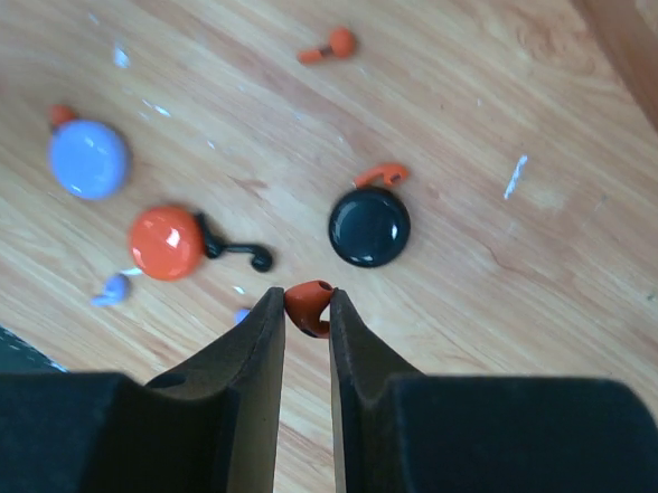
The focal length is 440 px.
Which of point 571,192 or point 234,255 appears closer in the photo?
point 571,192

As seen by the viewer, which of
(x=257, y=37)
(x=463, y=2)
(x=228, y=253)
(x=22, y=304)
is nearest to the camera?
(x=463, y=2)

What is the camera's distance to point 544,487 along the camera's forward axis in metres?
0.03

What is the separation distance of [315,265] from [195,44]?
0.510 feet

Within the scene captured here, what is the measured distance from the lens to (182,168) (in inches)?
11.08

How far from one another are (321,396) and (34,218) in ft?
0.79

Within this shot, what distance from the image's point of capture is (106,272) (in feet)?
1.01

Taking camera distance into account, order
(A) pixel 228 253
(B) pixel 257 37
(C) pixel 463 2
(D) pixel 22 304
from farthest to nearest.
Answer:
(D) pixel 22 304
(A) pixel 228 253
(B) pixel 257 37
(C) pixel 463 2

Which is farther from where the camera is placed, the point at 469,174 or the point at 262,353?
the point at 469,174

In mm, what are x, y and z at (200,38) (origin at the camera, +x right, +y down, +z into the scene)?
(-78, -127, 262)

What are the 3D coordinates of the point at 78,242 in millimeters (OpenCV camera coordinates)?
(-177, -3, 305)

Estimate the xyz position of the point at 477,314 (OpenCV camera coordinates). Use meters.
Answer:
(0.093, 0.043, 0.274)

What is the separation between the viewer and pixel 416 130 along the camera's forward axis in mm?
255

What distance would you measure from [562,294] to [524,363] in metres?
0.05

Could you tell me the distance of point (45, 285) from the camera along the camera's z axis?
317mm

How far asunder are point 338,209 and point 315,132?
0.05 meters

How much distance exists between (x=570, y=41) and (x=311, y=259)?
19.2 centimetres

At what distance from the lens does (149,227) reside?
0.891 feet

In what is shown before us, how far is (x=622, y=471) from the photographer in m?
0.03

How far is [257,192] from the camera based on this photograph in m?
0.28

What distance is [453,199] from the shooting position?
261 millimetres

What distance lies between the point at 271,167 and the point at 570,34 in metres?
0.18
